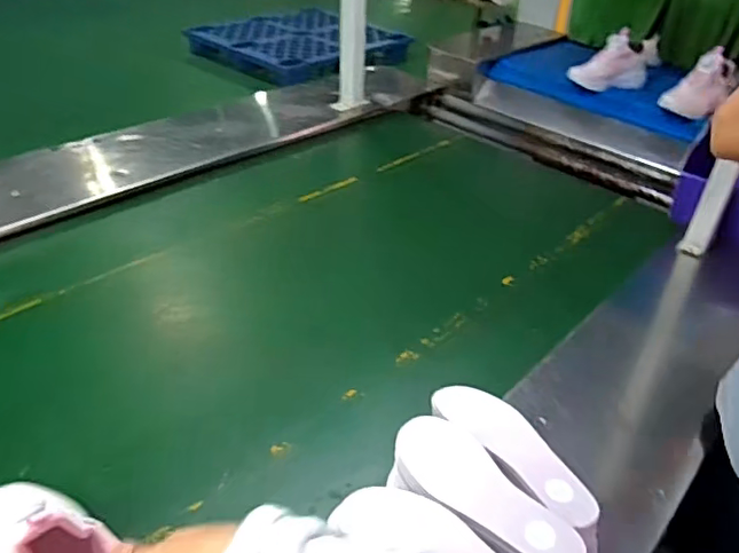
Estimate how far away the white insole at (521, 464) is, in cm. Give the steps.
Endpoints: (443, 387), (599, 519)
Actual size: about 20.7 cm
Size in pixels = sqrt((599 - 443)^2 + (519 - 387)^2) = 204 px
Focal length: about 640 px
Distance = focal length * actual size / size in pixels = 640 * 20.7 / 204 = 64.9 cm
